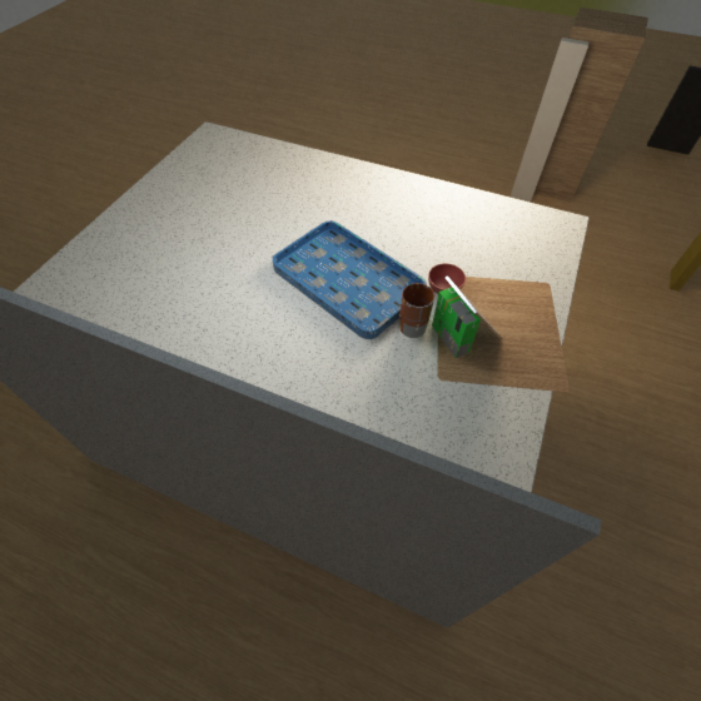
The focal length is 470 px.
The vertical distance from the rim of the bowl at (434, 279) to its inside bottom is 4.0 cm.
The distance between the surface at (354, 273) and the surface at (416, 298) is 22.1 cm.
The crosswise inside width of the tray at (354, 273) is 22.8 cm.
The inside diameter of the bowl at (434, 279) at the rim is 9.5 cm.
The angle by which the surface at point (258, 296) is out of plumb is 90 deg.
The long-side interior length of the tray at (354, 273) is 36.7 cm.
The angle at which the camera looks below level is 55 deg.
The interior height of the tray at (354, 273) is 2.6 cm.
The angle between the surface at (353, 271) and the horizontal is 0 deg.
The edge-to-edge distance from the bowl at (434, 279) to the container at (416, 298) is 7.8 cm.
